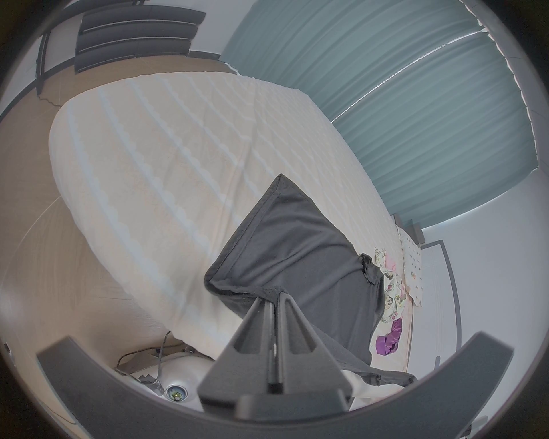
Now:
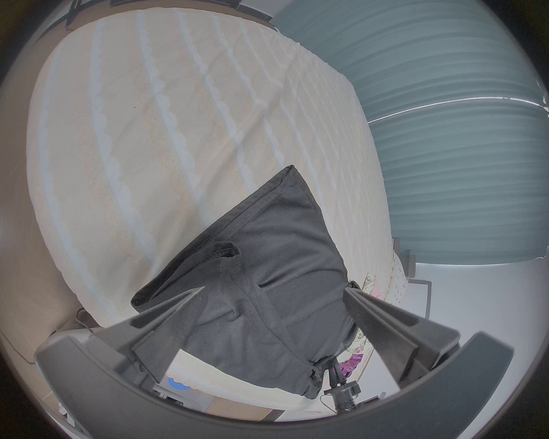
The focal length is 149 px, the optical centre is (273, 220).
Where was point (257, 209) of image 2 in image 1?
[267, 207]
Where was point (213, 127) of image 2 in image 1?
[223, 161]
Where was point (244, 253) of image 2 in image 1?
[268, 238]
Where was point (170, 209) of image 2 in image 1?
[213, 216]
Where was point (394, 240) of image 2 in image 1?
[393, 216]
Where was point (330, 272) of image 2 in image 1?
[337, 247]
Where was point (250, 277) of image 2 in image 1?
[277, 254]
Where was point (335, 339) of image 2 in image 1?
[367, 310]
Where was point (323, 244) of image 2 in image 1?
[323, 225]
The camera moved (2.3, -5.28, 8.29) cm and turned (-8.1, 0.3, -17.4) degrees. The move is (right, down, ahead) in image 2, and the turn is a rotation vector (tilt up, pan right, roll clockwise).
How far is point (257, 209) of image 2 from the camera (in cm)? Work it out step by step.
Match in image 1: (267, 207)
Lens distortion: small
Corrected for the turn = (267, 207) rotated by (8.1, -0.3, 17.4) degrees = (274, 184)
Parallax in y = 184 - 209 = -25 px
Pixels from centre = 184 - 220 = -36 px
Depth = (focal length · move down - pixels from centre · move ahead) / parallax = (149 · (-5.28) - (-36) · 8.29) / (-25) = (-786.72 - (-298.44)) / (-25) = -488.28 / (-25) = 19.5 cm
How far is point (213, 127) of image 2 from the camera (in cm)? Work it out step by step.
Match in image 1: (223, 161)
Lens distortion: too large to triangulate
Depth by eye ≈ 16.6 cm
